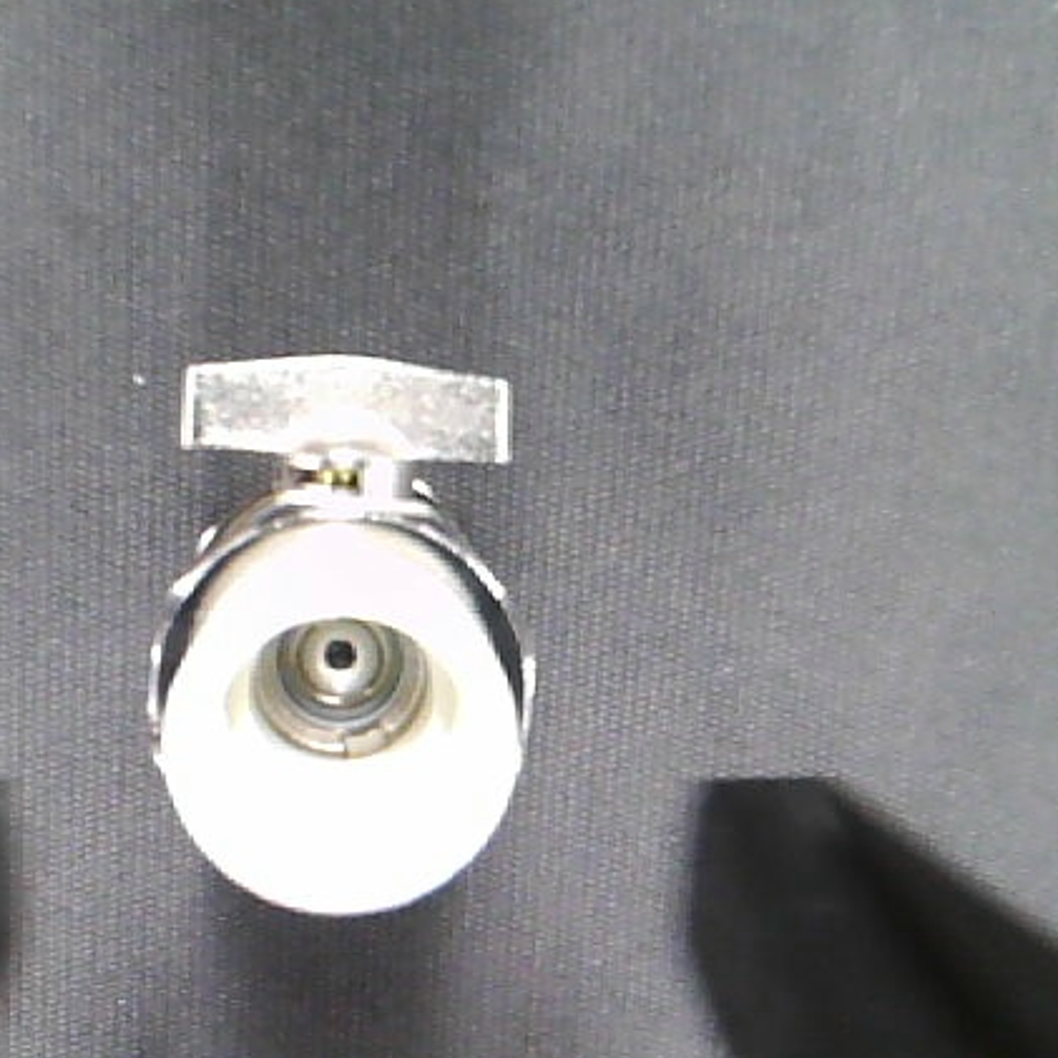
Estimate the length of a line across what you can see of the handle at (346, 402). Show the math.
Physical span: about 1.3 cm
Edge pixels: (345, 443), (349, 355)
Span in pixels = sqrt((349 - 345)^2 + (443 - 355)^2) = 88 px
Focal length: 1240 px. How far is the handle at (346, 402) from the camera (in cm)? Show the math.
Depth = focal length * physical span / span in pixels = 1240 * 1.3 / 88 = 18.3 cm
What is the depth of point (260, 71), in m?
0.21
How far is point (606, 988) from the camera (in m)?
0.23
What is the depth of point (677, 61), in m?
0.21
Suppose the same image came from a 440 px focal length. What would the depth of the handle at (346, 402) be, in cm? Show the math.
Depth = focal length * physical span / span in pixels = 440 * 1.3 / 88 = 6.5 cm
